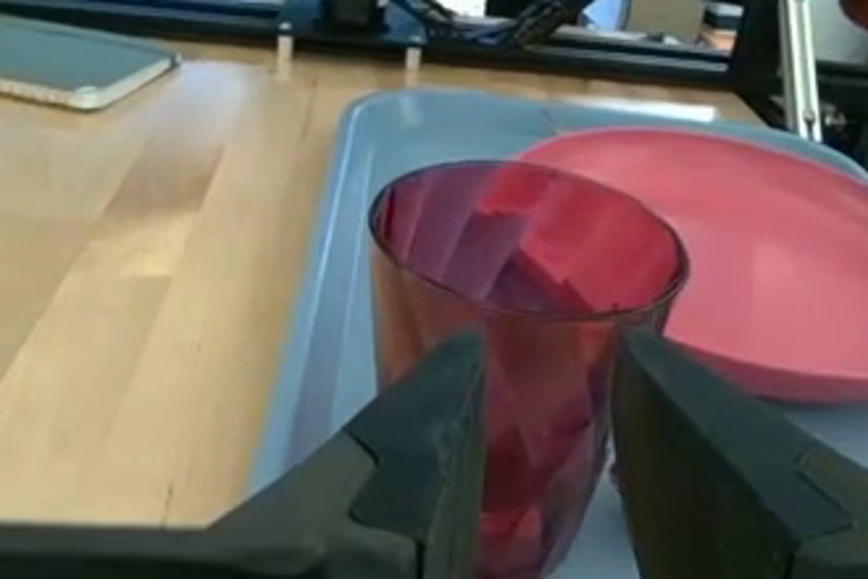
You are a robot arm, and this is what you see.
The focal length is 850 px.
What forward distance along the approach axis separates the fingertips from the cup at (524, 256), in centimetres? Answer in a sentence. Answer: Looking down the gripper's axis, the fingertips are behind the cup at (524, 256) by 17.0 centimetres.
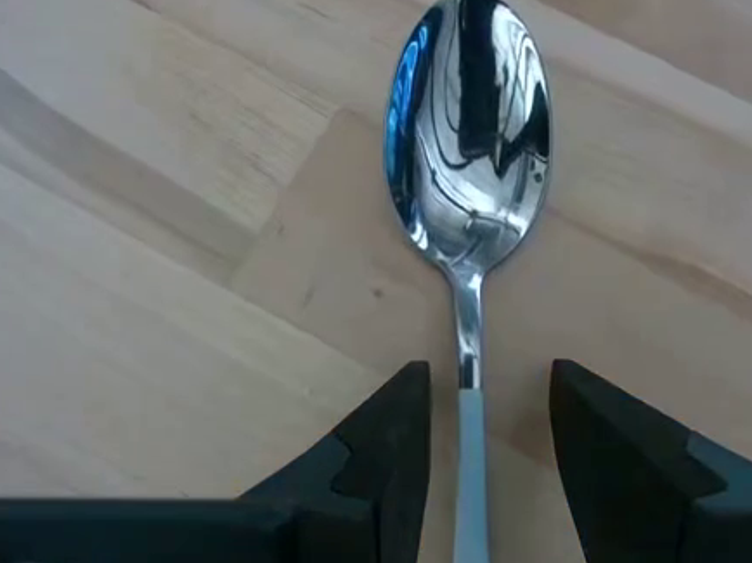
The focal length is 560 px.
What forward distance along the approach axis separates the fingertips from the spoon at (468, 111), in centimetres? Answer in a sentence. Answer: Looking down the gripper's axis, the fingertips are behind the spoon at (468, 111) by 1.8 centimetres.
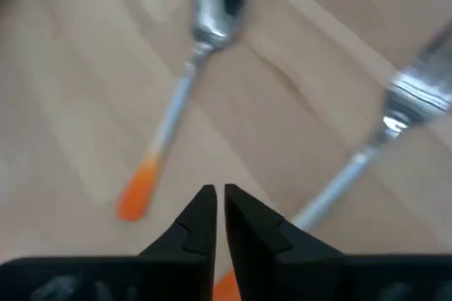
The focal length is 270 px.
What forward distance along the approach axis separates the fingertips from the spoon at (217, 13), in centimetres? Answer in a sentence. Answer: Looking down the gripper's axis, the fingertips are behind the spoon at (217, 13) by 8.1 centimetres.
